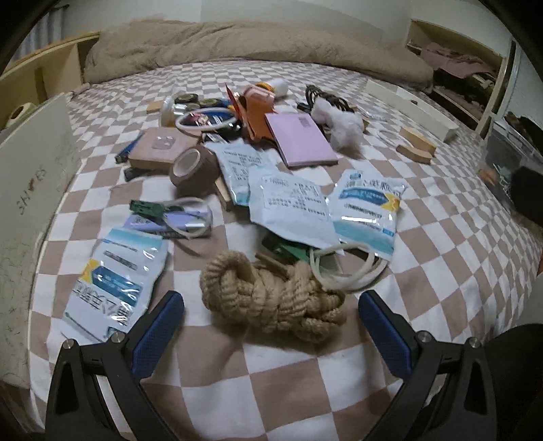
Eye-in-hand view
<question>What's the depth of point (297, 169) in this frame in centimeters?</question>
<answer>The depth of point (297, 169) is 21 cm.</answer>
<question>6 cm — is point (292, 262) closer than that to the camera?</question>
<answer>no</answer>
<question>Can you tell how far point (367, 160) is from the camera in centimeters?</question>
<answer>The depth of point (367, 160) is 24 cm.</answer>
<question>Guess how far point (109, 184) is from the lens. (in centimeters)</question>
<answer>Measured from the camera, point (109, 184) is 18 cm away.</answer>
